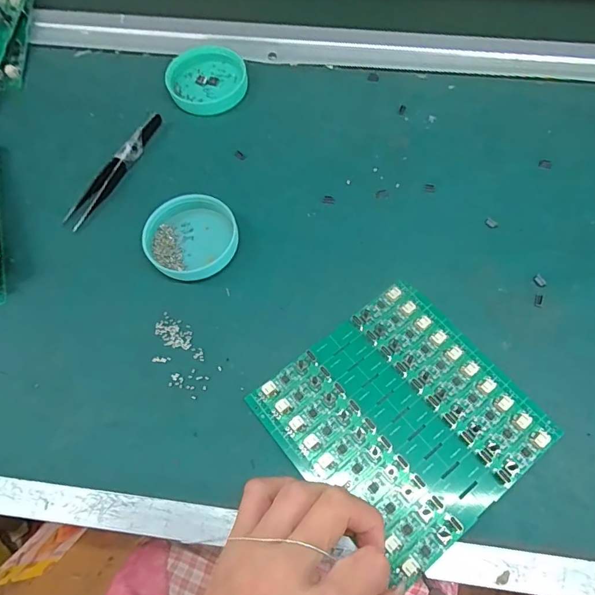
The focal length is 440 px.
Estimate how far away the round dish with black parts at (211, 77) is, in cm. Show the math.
Edges: (164, 81), (248, 81)
Physical size across the line of sight ≈ 7.3 cm
Size in the image = 248 - 164 = 84 px
Distance from the camera = focal length · physical size / size in the image = 440 · 7.3 / 84 = 38.2 cm
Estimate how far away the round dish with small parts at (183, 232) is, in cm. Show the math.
Edges: (140, 238), (238, 238)
Physical size across the line of sight ≈ 7.1 cm
Size in the image = 238 - 140 = 98 px
Distance from the camera = focal length · physical size / size in the image = 440 · 7.1 / 98 = 31.9 cm
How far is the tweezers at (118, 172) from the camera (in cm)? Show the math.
Edges: (161, 116), (72, 228)
Physical size across the line of sight ≈ 11.2 cm
Size in the image = √((161 - 72)² + (228 - 116)²) = 143 px
Distance from the camera = focal length · physical size / size in the image = 440 · 11.2 / 143 = 34.5 cm
